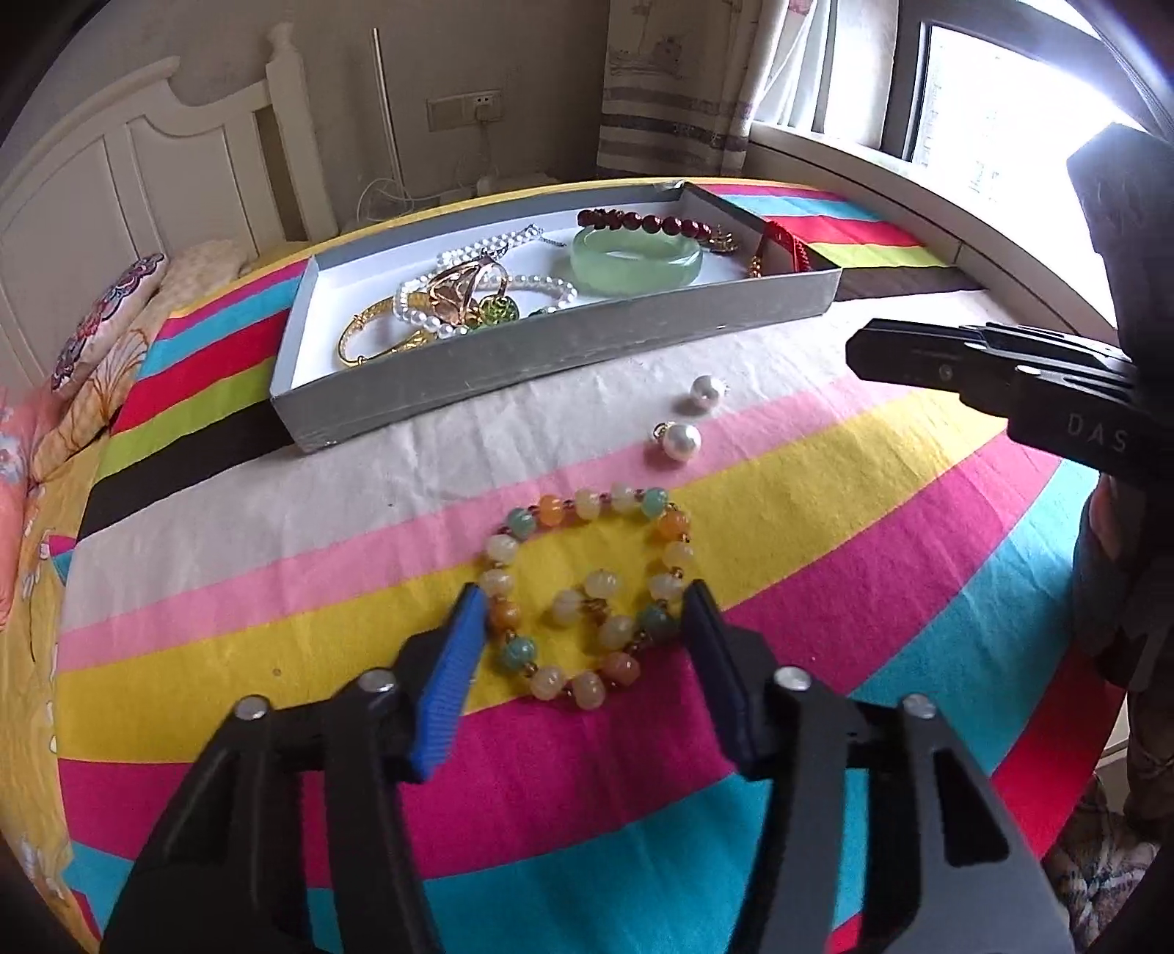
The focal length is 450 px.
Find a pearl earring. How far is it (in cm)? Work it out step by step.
Position in the image: (679, 442)
Edge pixels: (663, 422), (695, 454)
Size in the image = √((695 - 663)² + (454 - 422)²) = 45 px
Physical size ≈ 1.6 cm
Distance from the camera = focal length × physical size / size in the image = 450 × 1.6 / 45 = 16.0 cm
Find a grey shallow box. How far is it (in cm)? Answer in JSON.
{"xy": [328, 402], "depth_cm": 15.3}
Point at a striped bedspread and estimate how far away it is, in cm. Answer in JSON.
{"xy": [878, 528], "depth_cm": 14.3}
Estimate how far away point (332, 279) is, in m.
0.251
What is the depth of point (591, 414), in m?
0.178
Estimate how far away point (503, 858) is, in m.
0.084
